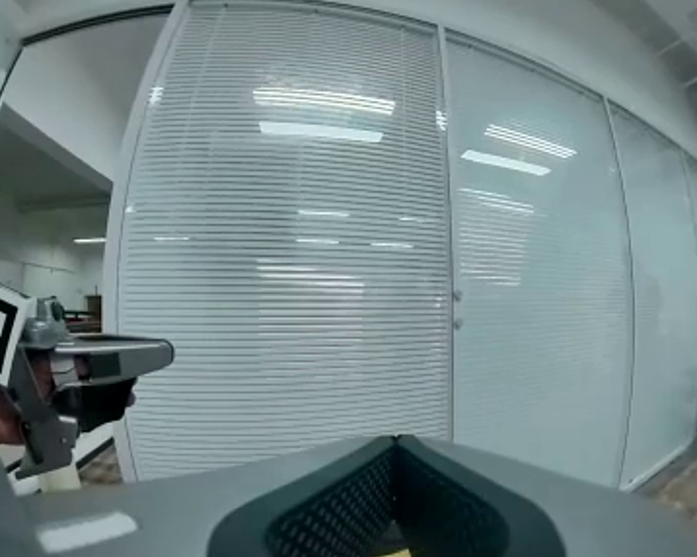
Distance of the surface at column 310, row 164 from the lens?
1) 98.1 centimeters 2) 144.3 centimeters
1
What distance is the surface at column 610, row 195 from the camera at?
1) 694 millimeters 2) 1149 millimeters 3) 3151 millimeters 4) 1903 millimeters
2
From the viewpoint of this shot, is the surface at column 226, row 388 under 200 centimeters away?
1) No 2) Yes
2
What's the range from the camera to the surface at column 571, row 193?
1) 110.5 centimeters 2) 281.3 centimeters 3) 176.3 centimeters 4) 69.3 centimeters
1
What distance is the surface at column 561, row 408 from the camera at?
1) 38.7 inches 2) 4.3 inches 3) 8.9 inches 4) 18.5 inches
1
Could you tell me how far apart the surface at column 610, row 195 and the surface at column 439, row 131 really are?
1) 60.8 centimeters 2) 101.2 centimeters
2
